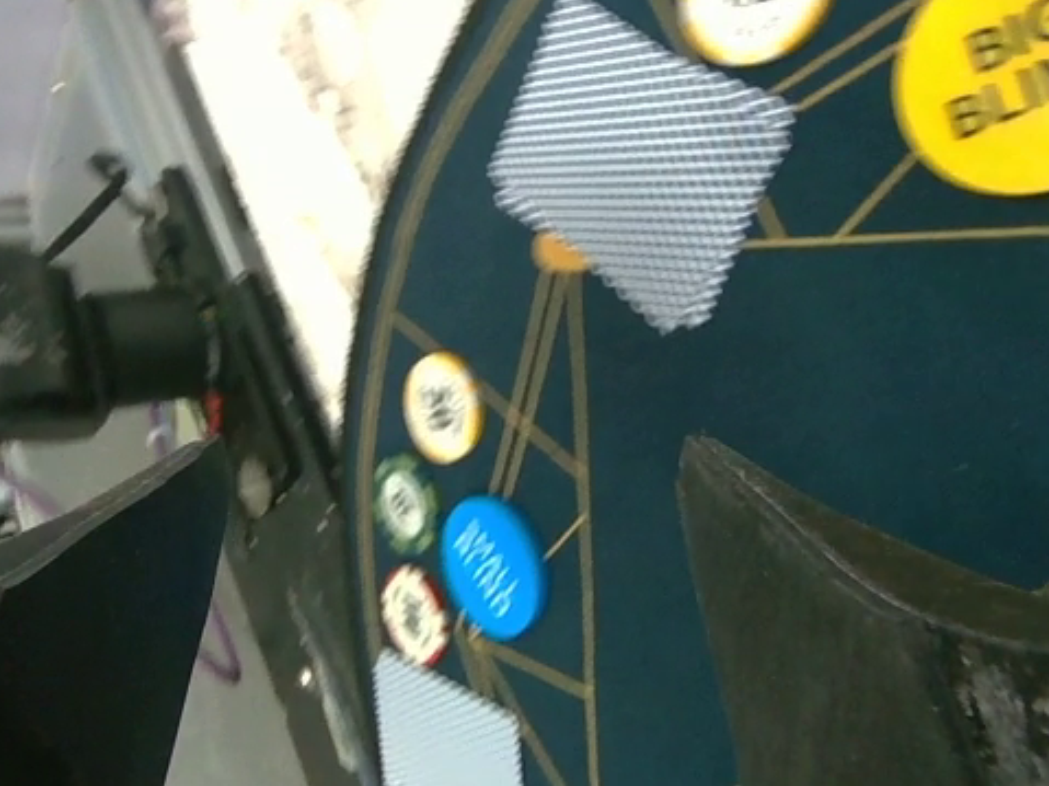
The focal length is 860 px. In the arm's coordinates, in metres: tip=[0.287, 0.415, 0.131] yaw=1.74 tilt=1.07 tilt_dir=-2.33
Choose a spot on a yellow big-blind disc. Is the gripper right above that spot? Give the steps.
Yellow big-blind disc: pixel (1039, 55)
Going straight down, the gripper lands at: (774, 390)
Error right in the picture ~ 0.060 m
Error up in the picture ~ 0.073 m
Picture right, in the arm's axes = (cos(yaw), sin(yaw)) = (cos(1.74), sin(1.74)) = (-0.168, 0.986)
Picture up, in the arm's axes = (-sin(yaw), cos(yaw)) = (-0.986, -0.168)
Move = error right * picture right + error up * picture up = 0.060 * (-0.168, 0.986) + 0.073 * (-0.986, -0.168) = (-0.082, 0.047) m
New position = tip + move = (0.287, 0.415) + (-0.082, 0.047) = (0.205, 0.462) m
Distance to move = sqrt((-0.082)**2 + 0.047**2) = 0.095 m
Lined up (within 0.02 m)? 0.095 >= 0.02, so no
